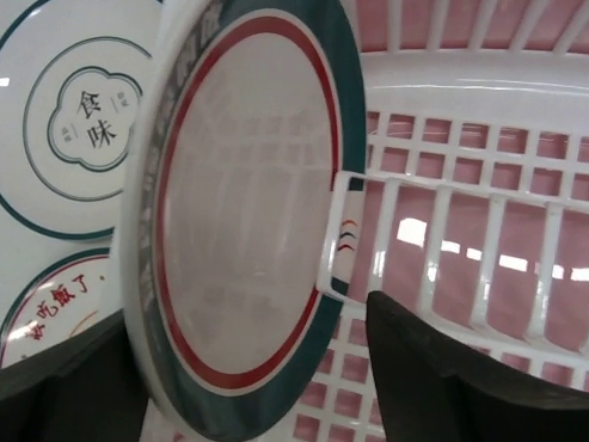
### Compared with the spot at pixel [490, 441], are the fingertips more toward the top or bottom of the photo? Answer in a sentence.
The fingertips are closer to the top edge than the spot at pixel [490, 441].

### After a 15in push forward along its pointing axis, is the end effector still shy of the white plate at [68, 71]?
no

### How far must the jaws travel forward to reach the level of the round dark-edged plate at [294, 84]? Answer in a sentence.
Looking down the gripper's axis, the fingertips are behind the round dark-edged plate at [294, 84] by 8cm.

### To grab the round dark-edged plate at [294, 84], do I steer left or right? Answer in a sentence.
Measured against the claw, the round dark-edged plate at [294, 84] lies right.

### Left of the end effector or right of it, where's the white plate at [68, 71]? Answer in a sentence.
Relative to my fingers, the white plate at [68, 71] is on my left.

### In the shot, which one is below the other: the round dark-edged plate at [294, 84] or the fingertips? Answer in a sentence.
In the shot, the fingertips are below the round dark-edged plate at [294, 84].

